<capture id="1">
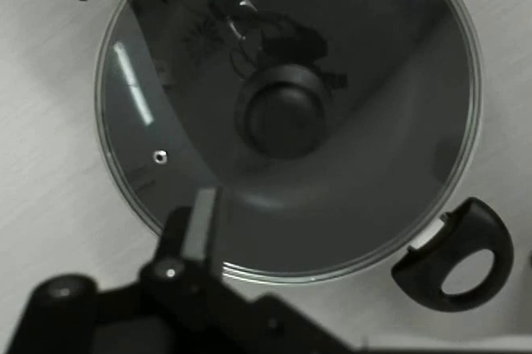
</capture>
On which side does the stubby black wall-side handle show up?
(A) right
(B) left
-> (A)
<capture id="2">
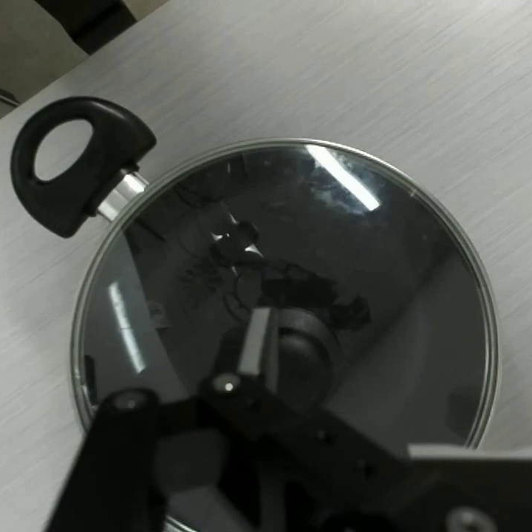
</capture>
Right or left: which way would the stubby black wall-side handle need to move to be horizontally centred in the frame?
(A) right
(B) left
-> (A)
